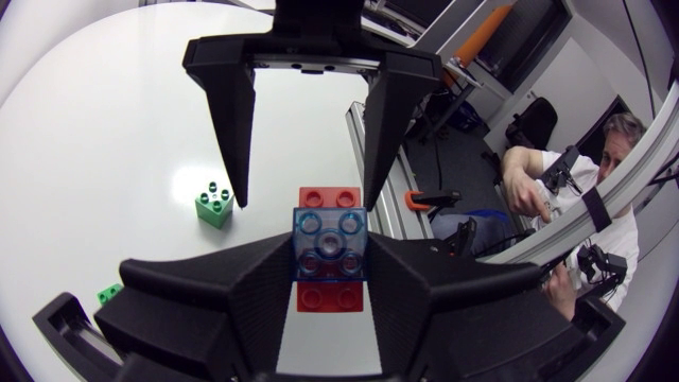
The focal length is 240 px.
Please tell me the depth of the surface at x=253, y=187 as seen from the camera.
Roughly 11.6 inches.
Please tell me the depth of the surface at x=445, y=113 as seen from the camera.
Roughly 69.4 inches.
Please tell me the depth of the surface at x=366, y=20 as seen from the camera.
Roughly 45.6 inches.
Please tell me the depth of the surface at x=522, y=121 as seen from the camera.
Roughly 75.3 inches.
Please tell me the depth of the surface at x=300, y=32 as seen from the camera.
Roughly 4.4 inches.
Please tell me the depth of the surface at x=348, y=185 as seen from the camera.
Roughly 14.2 inches.
